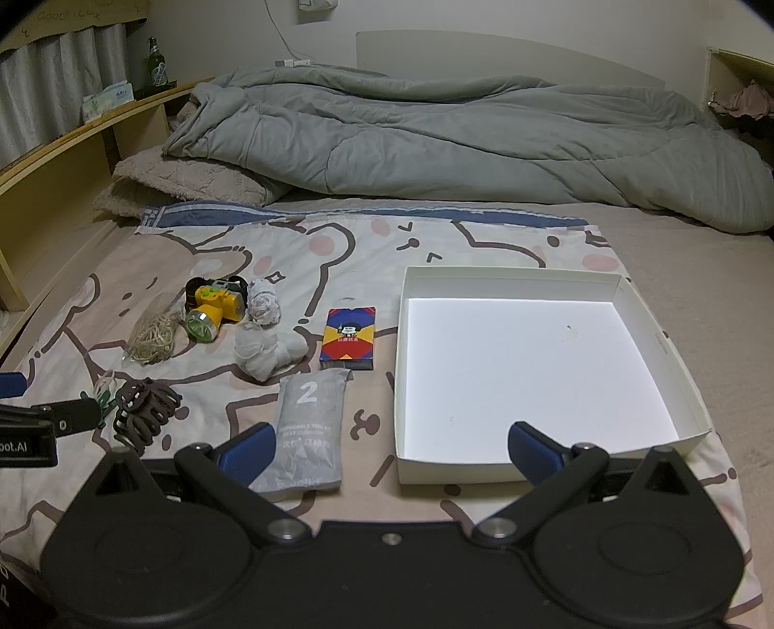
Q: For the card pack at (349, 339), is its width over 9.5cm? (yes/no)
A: no
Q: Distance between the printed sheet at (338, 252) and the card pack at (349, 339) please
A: I get 20.4cm.
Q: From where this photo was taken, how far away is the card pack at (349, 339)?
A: 41.4cm from the camera.
